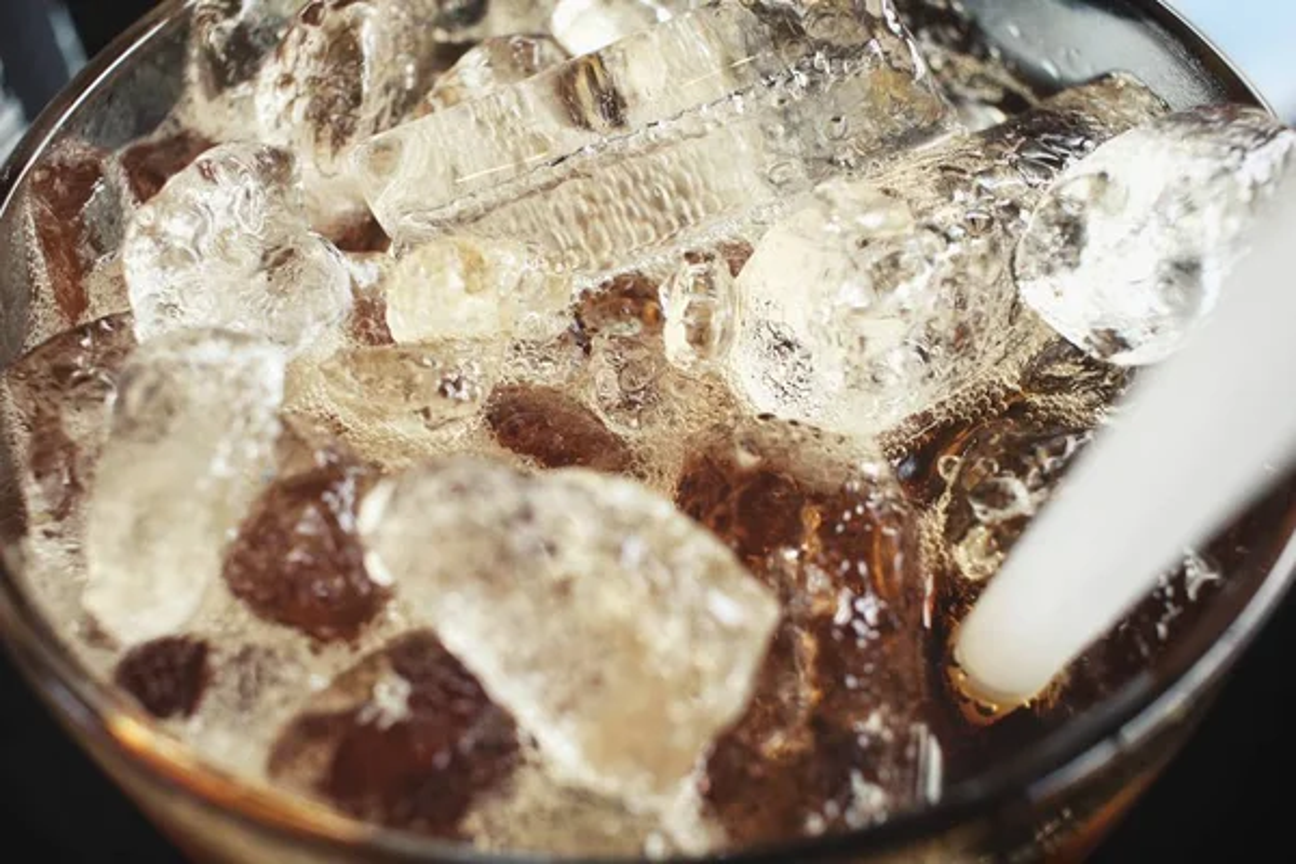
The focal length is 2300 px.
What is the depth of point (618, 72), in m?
0.144
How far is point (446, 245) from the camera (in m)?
0.138
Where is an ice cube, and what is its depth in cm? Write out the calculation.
Pixel: (906, 273)
Edge pixels: (750, 402), (1126, 78)
Size in the image = √((1126 − 750)² + (402 − 78)²) = 496 px
Actual size ≈ 2.9 cm
Distance = focal length × actual size ÷ size in the image = 2300 × 2.9 ÷ 496 = 13.4 cm
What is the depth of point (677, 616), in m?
0.110
